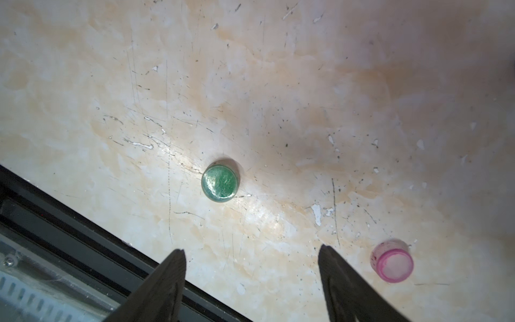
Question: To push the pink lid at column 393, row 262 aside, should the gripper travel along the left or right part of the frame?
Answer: right

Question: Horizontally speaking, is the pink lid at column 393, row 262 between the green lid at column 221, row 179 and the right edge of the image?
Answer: yes

